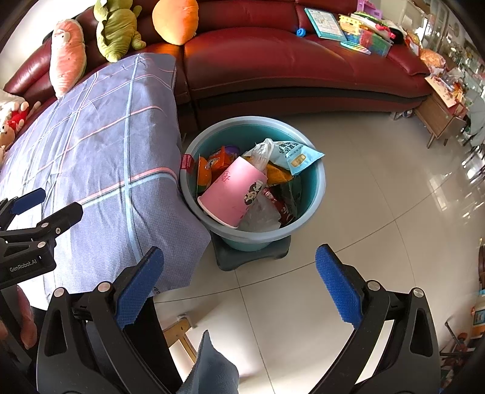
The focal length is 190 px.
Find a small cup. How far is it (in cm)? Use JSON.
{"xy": [226, 201], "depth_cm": 24.2}
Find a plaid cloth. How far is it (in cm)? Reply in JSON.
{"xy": [103, 148], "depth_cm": 23.4}
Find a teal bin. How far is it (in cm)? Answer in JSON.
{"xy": [245, 131], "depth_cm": 35.3}
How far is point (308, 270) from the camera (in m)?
0.609
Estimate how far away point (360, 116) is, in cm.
97.9
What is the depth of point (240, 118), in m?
0.335
